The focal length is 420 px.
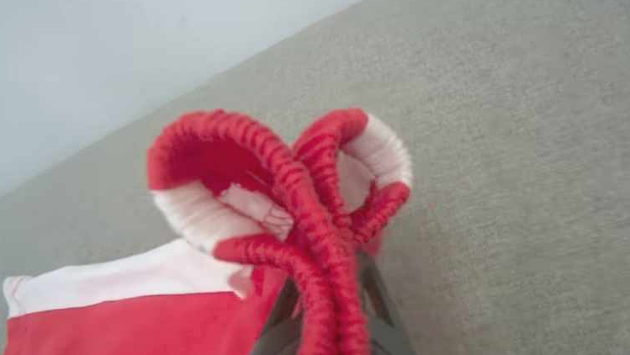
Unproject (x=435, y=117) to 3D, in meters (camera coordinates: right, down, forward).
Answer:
(0.064, -0.031, 0.222)

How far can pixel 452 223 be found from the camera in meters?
0.18

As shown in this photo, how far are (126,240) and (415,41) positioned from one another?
0.23 meters

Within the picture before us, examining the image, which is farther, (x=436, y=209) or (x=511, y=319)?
(x=436, y=209)

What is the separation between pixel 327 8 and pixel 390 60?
259 millimetres

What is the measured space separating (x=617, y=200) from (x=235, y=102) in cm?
27.0

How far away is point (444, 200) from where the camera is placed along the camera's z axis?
0.19 m

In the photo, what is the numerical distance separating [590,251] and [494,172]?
2.17 inches

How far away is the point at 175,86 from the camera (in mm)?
569

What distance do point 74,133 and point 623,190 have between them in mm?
649

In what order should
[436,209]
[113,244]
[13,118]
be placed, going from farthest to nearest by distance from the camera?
[13,118] > [113,244] > [436,209]

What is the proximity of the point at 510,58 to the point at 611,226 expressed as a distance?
0.11 m

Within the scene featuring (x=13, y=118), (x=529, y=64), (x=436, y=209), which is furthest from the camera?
(x=13, y=118)

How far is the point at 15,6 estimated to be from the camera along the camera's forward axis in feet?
1.65

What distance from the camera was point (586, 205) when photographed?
154 mm

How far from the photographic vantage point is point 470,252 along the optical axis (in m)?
0.17

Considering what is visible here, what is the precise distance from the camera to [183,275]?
22.4cm

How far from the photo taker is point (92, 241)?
316mm

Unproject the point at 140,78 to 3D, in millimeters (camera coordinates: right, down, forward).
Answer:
(-216, -120, 563)

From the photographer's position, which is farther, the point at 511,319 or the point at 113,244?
the point at 113,244

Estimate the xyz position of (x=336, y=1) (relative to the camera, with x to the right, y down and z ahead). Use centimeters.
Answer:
(2.7, -19.3, 50.0)

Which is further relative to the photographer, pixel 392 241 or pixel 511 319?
pixel 392 241

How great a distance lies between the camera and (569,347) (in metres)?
0.13
